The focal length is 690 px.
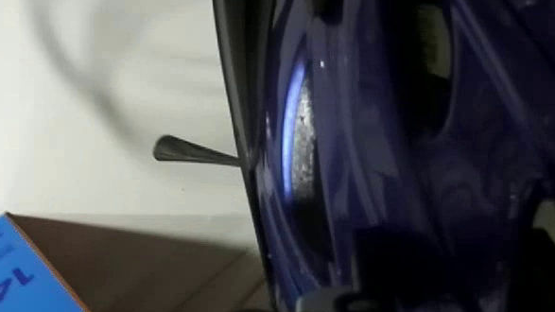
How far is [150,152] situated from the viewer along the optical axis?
476 millimetres

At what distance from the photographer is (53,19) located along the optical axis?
0.410m

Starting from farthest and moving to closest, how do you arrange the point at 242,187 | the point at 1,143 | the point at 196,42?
the point at 242,187 → the point at 196,42 → the point at 1,143

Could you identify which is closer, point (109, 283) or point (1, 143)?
point (1, 143)

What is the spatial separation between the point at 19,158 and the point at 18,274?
0.241 ft

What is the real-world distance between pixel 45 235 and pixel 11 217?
25mm

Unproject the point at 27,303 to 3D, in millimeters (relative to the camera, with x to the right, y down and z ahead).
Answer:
(-132, 78, 374)

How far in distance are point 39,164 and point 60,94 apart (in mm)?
46

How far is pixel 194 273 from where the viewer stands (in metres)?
0.532

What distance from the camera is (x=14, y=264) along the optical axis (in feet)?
1.329

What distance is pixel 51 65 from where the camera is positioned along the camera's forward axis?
1.376 ft

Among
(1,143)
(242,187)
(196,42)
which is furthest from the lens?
(242,187)

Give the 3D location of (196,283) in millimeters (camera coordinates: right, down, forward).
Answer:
(-62, 99, 537)

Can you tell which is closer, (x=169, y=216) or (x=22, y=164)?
(x=22, y=164)

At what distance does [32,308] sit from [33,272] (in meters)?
0.028

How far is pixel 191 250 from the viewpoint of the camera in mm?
523

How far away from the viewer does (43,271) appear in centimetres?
39.0

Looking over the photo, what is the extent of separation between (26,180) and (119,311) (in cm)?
12.6

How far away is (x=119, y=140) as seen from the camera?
1.515 ft

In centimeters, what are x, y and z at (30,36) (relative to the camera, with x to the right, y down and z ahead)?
(-13.9, -6.7, 40.7)

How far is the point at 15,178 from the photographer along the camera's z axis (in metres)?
0.431

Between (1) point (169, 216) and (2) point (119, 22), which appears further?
(1) point (169, 216)

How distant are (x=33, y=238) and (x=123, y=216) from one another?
2.34 inches
